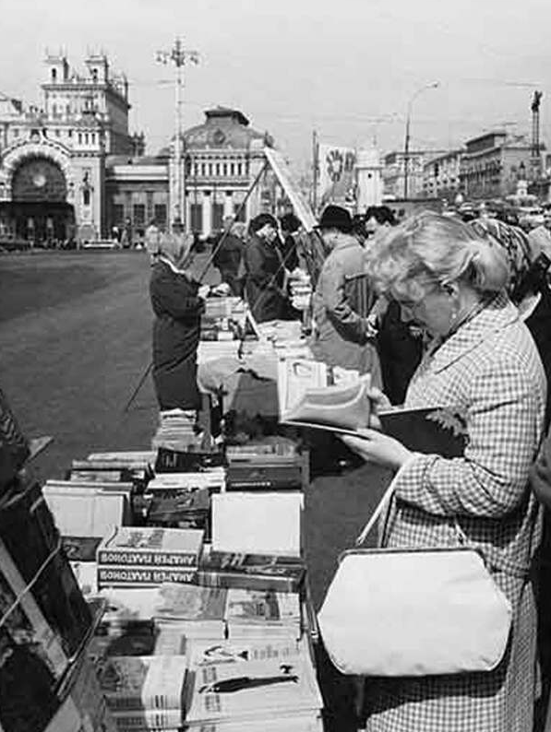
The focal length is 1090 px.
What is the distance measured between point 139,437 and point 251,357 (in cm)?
138

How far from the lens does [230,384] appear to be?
286 inches

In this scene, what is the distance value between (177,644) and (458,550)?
3.06 feet

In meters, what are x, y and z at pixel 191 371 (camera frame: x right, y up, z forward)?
(-0.57, -0.03, 7.46)

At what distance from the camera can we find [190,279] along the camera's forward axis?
7427mm

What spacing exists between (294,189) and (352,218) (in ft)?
10.3

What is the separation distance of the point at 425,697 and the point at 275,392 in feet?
16.0

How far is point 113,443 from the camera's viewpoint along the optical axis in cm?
827

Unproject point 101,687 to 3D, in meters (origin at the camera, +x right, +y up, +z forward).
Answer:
(-0.40, -0.74, 2.49)

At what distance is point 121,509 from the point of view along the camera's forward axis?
146 inches

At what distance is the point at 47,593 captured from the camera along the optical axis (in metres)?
1.87

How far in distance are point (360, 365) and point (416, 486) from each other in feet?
16.2

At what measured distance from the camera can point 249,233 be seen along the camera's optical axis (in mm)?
12541

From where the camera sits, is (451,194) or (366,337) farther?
(451,194)

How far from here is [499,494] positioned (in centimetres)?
237

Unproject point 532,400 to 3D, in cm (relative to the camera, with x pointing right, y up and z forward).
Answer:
(56, -8, 239)

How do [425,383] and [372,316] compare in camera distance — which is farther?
[372,316]

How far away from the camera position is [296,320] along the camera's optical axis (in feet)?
39.1

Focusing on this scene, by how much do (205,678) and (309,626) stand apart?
0.53m

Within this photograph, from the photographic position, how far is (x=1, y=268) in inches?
1511

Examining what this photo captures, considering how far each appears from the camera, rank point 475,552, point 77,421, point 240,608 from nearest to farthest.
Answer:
point 475,552
point 240,608
point 77,421

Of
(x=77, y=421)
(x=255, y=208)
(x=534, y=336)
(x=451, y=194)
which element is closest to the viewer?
(x=534, y=336)
